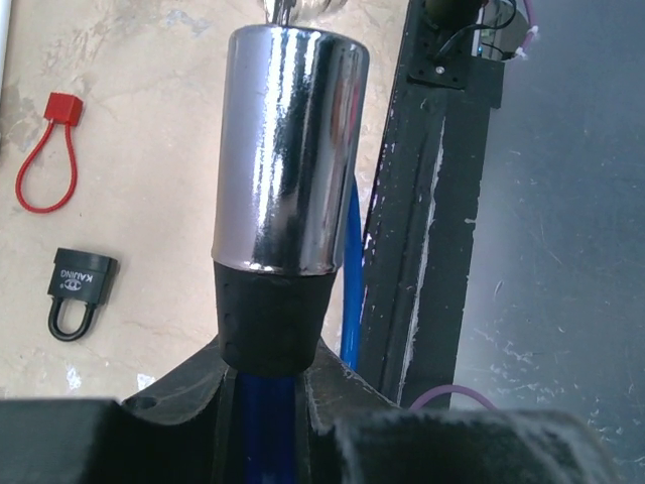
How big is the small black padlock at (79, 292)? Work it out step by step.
True size ≈ 8.6 cm
Opposite edges: (69, 341), (88, 253)
Size in the image = √((88 - 69)² + (341 - 253)²) = 90 px
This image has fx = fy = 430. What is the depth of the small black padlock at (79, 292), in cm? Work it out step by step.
Depth = focal length · true size / size in the image = 430 · 8.6 / 90 = 41.1 cm
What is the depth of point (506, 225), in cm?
46.4
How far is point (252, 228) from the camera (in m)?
0.07
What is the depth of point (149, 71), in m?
0.51
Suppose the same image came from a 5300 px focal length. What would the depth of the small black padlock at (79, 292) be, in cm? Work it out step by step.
Depth = focal length · true size / size in the image = 5300 · 8.6 / 90 = 506.4 cm
